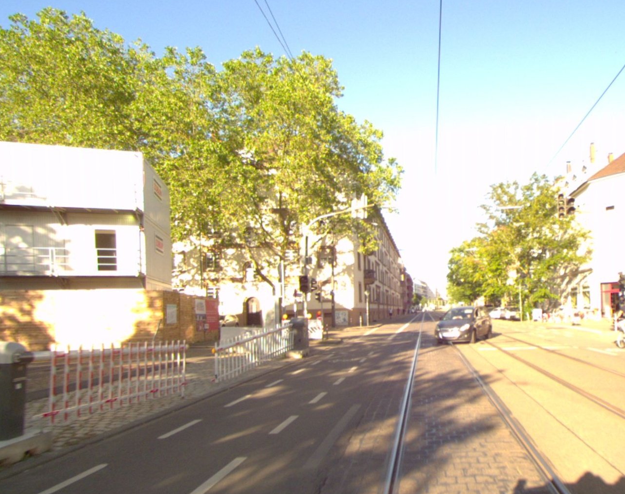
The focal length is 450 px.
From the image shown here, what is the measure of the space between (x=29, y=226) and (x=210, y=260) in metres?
23.2

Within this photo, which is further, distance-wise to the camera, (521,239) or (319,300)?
(319,300)

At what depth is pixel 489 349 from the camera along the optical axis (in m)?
14.9

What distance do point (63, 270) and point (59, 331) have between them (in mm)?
2830

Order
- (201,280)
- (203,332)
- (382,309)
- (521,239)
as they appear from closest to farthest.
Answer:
(203,332) → (521,239) → (201,280) → (382,309)

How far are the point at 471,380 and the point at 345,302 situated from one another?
3256cm

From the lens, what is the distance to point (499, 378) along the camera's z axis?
8.94 m

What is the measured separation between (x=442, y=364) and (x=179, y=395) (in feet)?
22.7

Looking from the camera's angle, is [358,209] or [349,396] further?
[358,209]

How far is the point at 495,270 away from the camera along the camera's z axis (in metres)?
53.6

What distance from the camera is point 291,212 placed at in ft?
127

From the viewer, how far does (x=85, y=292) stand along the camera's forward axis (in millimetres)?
21804

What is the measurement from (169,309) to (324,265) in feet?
73.7

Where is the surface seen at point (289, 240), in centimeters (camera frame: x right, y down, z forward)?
(-143, -43, 3889)

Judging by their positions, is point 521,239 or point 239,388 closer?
point 239,388

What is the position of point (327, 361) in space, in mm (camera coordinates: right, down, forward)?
(583, 3915, 15242)

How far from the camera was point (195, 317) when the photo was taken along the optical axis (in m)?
24.9

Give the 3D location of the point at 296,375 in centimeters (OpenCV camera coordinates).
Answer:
(-37, 355, 1246)

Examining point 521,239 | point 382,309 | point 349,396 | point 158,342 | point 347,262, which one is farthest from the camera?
point 382,309

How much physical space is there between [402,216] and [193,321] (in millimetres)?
16833

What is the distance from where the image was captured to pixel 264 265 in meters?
43.9

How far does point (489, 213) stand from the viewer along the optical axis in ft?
131

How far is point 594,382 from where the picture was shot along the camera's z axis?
7.68 meters
